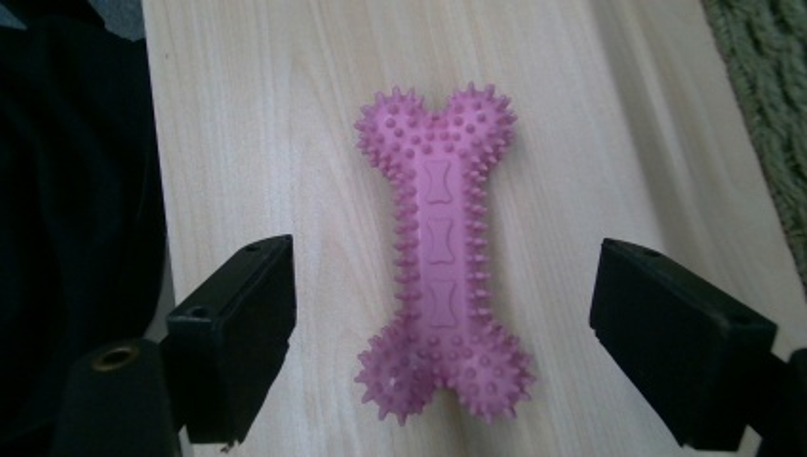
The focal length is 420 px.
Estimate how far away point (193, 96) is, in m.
0.187
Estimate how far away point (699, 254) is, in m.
0.157
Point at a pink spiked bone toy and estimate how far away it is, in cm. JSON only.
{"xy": [444, 347], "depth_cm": 13.3}
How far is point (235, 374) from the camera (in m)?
0.068
